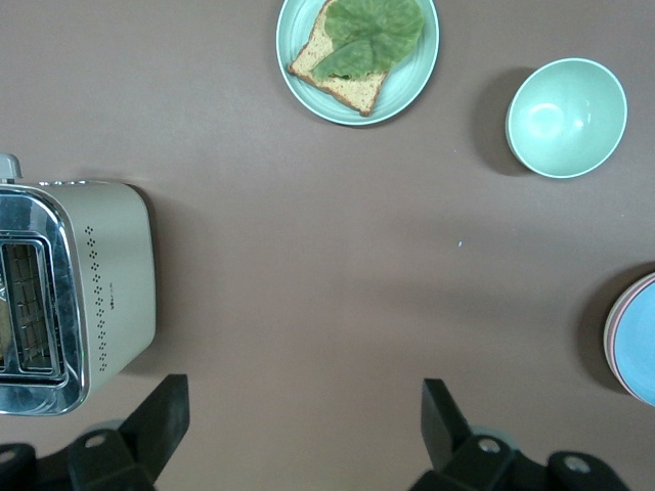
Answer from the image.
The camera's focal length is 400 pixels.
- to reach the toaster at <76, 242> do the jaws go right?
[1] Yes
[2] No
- 2
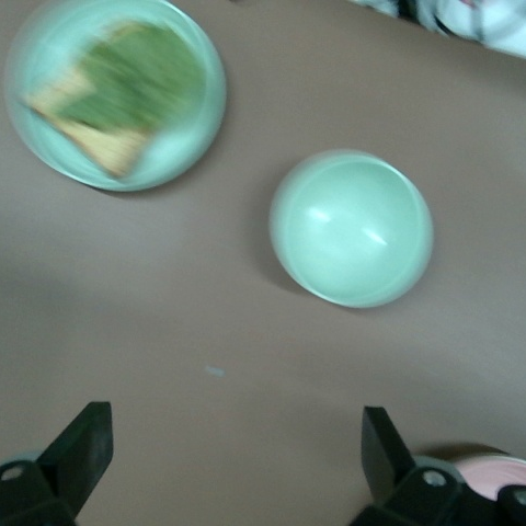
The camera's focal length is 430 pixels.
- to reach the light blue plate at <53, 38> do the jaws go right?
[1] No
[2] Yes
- 1
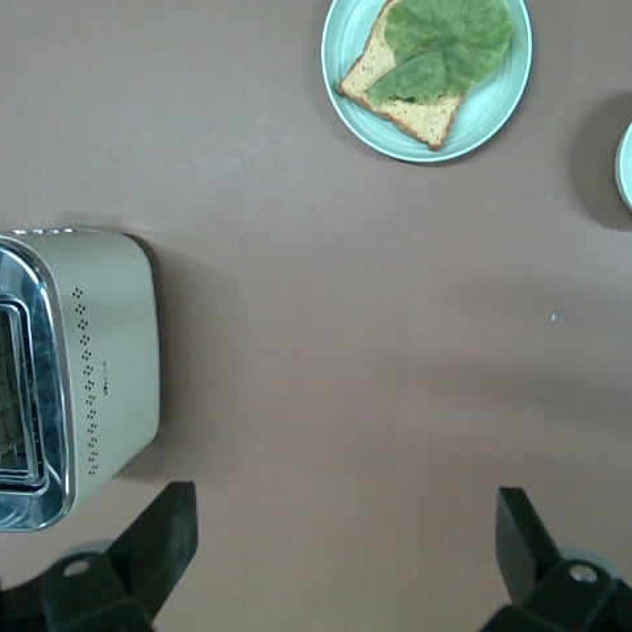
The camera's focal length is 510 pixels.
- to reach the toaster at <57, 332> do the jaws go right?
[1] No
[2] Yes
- 1
